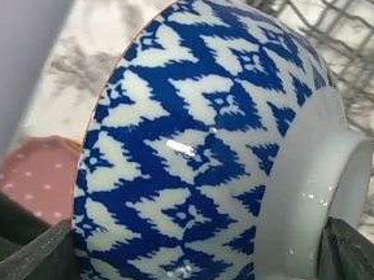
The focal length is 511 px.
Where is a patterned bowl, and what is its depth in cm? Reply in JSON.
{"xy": [200, 175], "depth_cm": 12.2}
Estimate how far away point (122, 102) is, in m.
0.123
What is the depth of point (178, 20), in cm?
13.4
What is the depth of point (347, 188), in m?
0.151
